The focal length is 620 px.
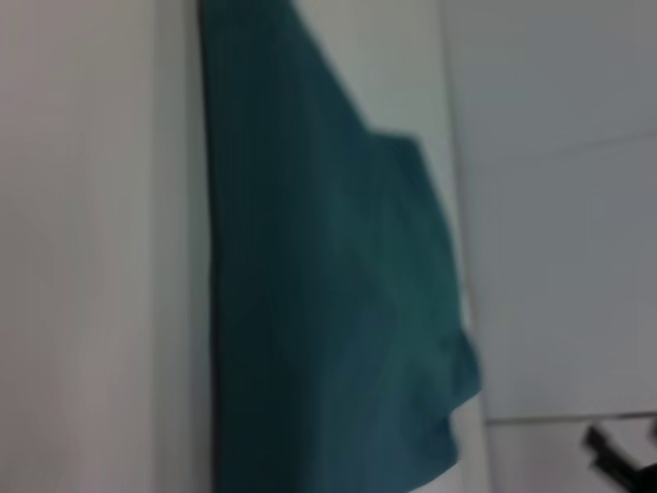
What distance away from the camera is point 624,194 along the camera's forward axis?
0.800 meters

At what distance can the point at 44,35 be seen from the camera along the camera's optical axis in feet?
0.614

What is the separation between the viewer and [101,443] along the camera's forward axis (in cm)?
18.2

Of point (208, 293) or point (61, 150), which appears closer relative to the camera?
point (61, 150)

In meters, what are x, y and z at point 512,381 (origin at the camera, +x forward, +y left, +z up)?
(0.765, -0.232, -0.160)

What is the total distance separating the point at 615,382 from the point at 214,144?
61.4cm

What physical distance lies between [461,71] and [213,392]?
84.7cm

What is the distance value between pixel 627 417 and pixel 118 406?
2.148 feet

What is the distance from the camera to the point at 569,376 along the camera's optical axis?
736 mm

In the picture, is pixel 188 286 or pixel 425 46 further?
pixel 425 46

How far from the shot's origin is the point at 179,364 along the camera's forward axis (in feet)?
0.725

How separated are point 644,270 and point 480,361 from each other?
219 millimetres

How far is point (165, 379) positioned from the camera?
21.3cm

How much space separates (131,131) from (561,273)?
683mm

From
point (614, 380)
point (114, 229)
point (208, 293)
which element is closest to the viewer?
point (114, 229)

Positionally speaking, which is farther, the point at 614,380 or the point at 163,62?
the point at 614,380

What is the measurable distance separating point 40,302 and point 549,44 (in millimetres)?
918

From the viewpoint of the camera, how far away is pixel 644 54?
862 mm

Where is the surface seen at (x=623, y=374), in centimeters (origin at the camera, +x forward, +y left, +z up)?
(71.0, -34.0, -14.0)

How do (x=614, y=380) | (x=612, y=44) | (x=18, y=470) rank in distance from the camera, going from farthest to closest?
(x=612, y=44) > (x=614, y=380) > (x=18, y=470)

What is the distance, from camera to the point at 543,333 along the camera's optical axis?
76.9cm

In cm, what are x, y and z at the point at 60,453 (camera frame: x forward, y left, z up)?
(16.8, 6.9, -5.4)

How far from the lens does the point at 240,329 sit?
243mm
